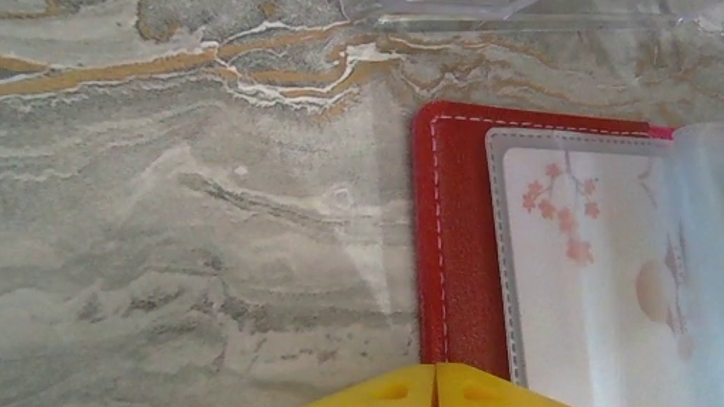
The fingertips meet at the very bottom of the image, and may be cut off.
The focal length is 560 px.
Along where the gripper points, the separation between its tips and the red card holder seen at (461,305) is 0.4 inches.
